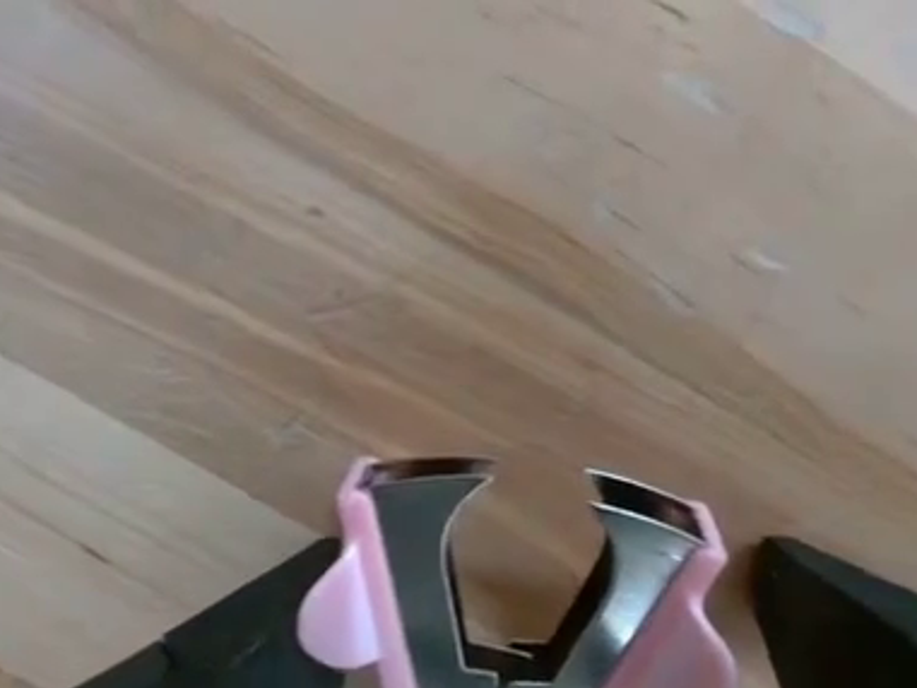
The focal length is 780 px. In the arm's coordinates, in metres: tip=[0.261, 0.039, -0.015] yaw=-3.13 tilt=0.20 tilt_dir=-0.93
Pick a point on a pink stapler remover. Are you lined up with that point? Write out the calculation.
Pink stapler remover: at (525, 660)
Going straight down, the gripper lands at: (567, 565)
Offset right in the picture ≈ -0.005 m
Offset up in the picture ≈ -0.007 m
Picture right, in the arm's axes = (cos(yaw), sin(yaw)) = (cos(-3.13), sin(-3.13)) = (-1.000, -0.012)
Picture up, in the arm's axes = (-sin(yaw), cos(yaw)) = (0.012, -1.000)
Move = offset right · picture right + offset up · picture up = -0.005 · (-1.000, -0.012) + (-0.007) · (0.012, -1.000) = (0.005, 0.007) m
New position = tip + move = (0.261, 0.039) + (0.005, 0.007) = (0.266, 0.046) m
Length of the move = √(0.005² + 0.007²) = 0.009 m
Lined up (within 0.02 m)? 0.009 < 0.02, so yes
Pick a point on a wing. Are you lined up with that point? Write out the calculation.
Wing: at (330, 612)
Going straight down, the gripper lands at: (567, 565)
Offset right in the picture ≈ -0.027 m
Offset up in the picture ≈ 0.001 m
Picture right, in the arm's axes = (cos(yaw), sin(yaw)) = (cos(-3.13), sin(-3.13)) = (-1.000, -0.012)
Picture up, in the arm's axes = (-sin(yaw), cos(yaw)) = (0.012, -1.000)
Move = offset right · picture right + offset up · picture up = -0.027 · (-1.000, -0.012) + 0.001 · (0.012, -1.000) = (0.027, -0.001) m
New position = tip + move = (0.261, 0.039) + (0.027, -0.001) = (0.288, 0.038) m
Length of the move = √(0.027² + (-0.001)²) = 0.027 m
Lined up (within 0.02 m)? 0.027 ≥ 0.02, so no
